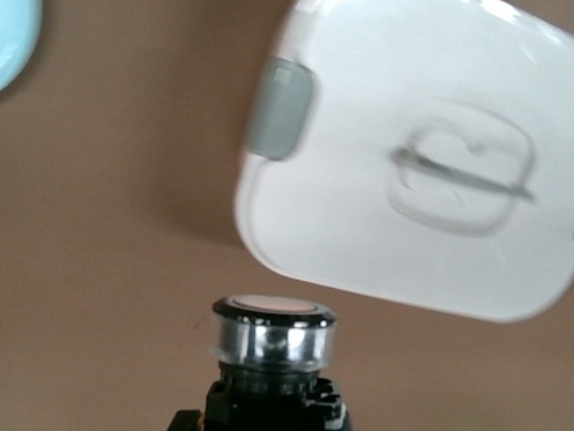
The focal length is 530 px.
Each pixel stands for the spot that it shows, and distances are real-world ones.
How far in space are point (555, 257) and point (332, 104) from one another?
25.9 cm

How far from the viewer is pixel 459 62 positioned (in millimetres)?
384

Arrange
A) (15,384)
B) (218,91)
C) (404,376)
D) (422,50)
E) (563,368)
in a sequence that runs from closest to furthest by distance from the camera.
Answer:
(422,50) < (218,91) < (15,384) < (404,376) < (563,368)

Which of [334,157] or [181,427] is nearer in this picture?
[181,427]

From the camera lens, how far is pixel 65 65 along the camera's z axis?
1.510ft

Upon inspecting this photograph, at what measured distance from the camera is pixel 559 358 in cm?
73.0

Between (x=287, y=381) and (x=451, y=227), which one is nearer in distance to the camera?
(x=287, y=381)

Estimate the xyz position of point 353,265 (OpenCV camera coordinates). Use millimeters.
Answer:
(53, 41, 419)

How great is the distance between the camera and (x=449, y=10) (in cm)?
36.9

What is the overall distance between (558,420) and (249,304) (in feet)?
2.681

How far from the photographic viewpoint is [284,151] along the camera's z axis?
369 mm

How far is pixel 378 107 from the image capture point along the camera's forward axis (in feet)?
1.240

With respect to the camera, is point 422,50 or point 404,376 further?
point 404,376

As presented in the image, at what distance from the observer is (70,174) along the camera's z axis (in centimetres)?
49.0

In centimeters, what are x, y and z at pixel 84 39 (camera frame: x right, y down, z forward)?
(-17.2, -14.8, 45.8)

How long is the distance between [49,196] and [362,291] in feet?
0.989

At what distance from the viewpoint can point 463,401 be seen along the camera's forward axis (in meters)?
0.713

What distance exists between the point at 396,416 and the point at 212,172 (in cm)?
42.3

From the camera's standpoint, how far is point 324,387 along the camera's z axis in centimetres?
15.2

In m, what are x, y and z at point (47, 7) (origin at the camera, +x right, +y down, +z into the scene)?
(-0.195, -0.169, 0.443)

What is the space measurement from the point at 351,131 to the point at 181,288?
27.3 centimetres

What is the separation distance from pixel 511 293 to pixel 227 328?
0.398 meters

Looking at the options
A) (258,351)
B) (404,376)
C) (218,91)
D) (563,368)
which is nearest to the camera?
(258,351)
